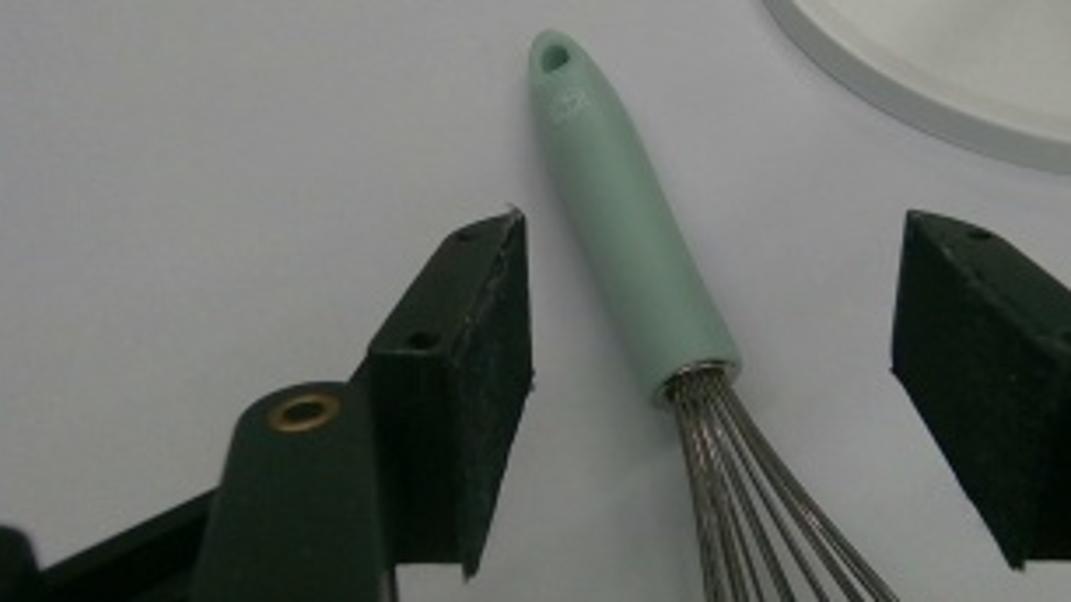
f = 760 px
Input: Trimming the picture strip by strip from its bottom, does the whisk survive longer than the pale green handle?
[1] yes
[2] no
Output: 2
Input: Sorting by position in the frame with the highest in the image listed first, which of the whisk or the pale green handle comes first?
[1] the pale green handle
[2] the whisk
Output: 1
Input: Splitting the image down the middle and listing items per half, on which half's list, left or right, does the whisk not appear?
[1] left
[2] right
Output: 1
